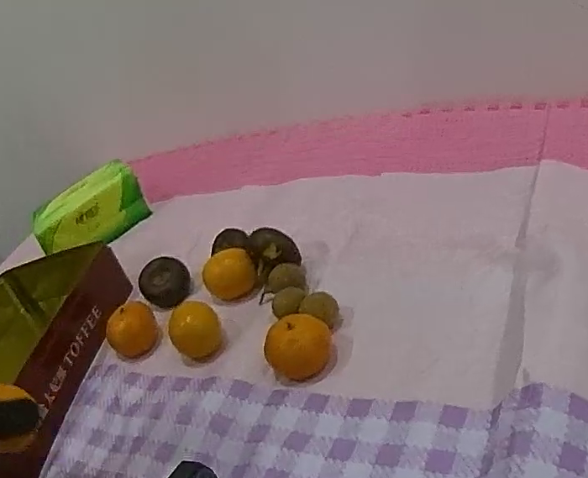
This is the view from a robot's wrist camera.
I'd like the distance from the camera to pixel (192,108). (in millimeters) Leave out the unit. 700
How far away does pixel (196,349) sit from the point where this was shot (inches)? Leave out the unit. 12.6
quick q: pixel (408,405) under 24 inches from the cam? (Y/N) Y.
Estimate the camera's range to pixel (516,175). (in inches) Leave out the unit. 15.4
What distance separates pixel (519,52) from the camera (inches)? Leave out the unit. 18.8
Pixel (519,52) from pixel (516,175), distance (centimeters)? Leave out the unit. 17.6
